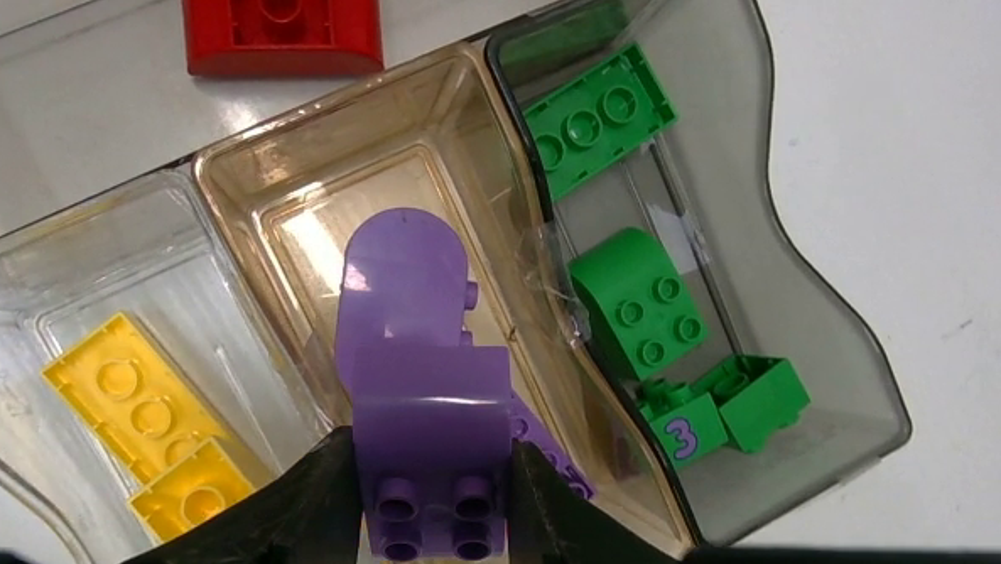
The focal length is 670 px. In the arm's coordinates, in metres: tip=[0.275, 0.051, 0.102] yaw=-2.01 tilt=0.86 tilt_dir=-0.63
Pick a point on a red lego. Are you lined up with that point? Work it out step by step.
Red lego: pixel (255, 21)
Where the gripper would land, going straight down: (433, 451)
Error right in the image ≈ -0.044 m
Error up in the image ≈ 0.123 m
Image right, in the arm's axes = (cos(yaw), sin(yaw)) = (cos(-2.01), sin(-2.01)) = (-0.425, -0.905)
Image up, in the arm's axes = (-sin(yaw), cos(yaw)) = (0.905, -0.425)
Move = error right × image right + error up × image up = -0.044 × (-0.425, -0.905) + 0.123 × (0.905, -0.425) = (0.130, -0.012) m
New position = tip + move = (0.275, 0.051) + (0.130, -0.012) = (0.405, 0.039) m
Length of the move = √(0.130² + (-0.012)²) = 0.131 m
Lined up (within 0.02 m)? 0.131 ≥ 0.02, so no
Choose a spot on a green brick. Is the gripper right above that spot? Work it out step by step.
Green brick: pixel (613, 108)
Where the gripper would land, going straight down: (433, 451)
Error right in the image ≈ 0.077 m
Error up in the image ≈ 0.109 m
Image right, in the arm's axes = (cos(yaw), sin(yaw)) = (cos(-2.01), sin(-2.01)) = (-0.425, -0.905)
Image up, in the arm's axes = (-sin(yaw), cos(yaw)) = (0.905, -0.425)
Move = error right × image right + error up × image up = 0.077 × (-0.425, -0.905) + 0.109 × (0.905, -0.425) = (0.066, -0.116) m
New position = tip + move = (0.275, 0.051) + (0.066, -0.116) = (0.341, -0.065) m
Length of the move = √(0.066² + (-0.116)²) = 0.133 m
Lined up (within 0.02 m)? 0.133 ≥ 0.02, so no
